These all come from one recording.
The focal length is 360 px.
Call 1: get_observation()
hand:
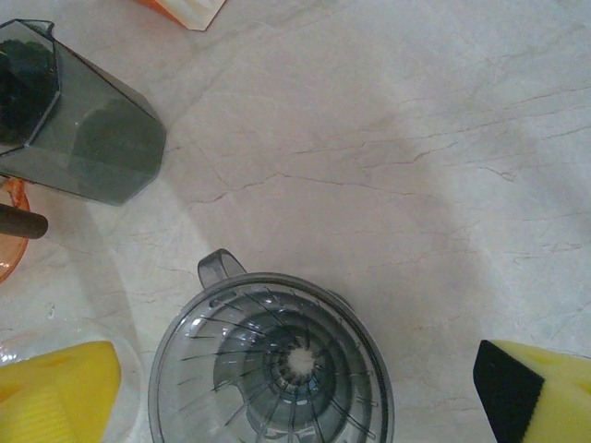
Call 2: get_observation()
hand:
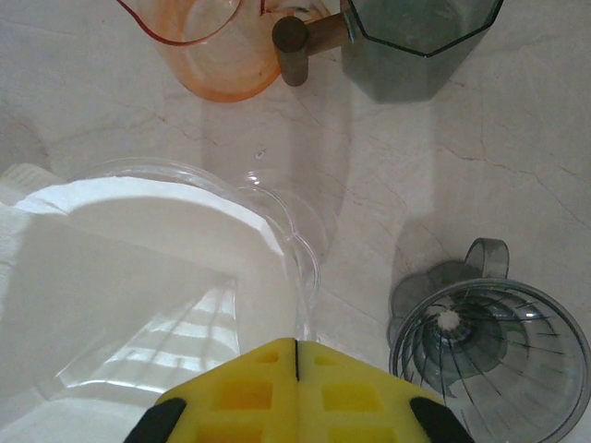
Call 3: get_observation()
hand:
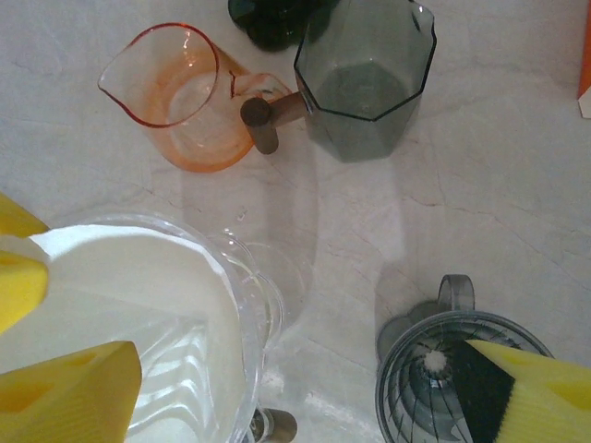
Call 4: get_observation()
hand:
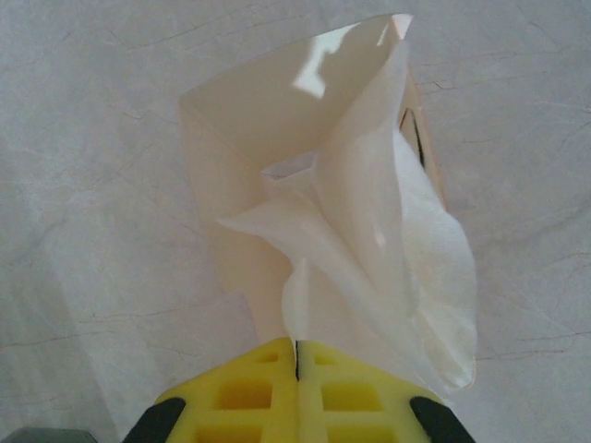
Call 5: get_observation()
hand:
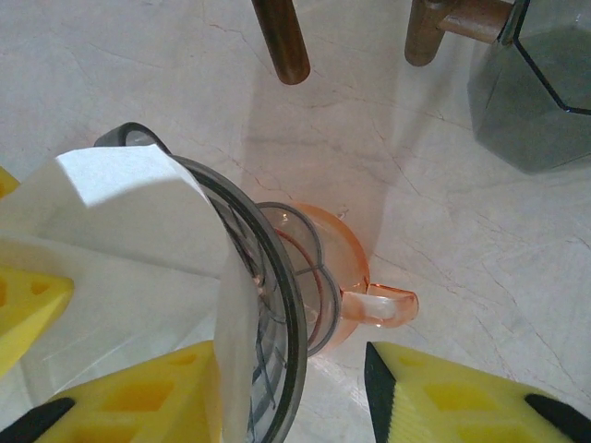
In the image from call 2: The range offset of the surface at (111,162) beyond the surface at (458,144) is 1.9 inches.
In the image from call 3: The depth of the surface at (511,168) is 11.3 inches.
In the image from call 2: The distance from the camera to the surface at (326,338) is 11.8 inches.
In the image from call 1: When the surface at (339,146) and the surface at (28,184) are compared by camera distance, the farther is the surface at (28,184).
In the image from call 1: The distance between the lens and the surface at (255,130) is 10.3 inches.
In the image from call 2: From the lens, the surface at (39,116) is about 12.7 inches away.
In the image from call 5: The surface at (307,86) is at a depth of 10.4 inches.
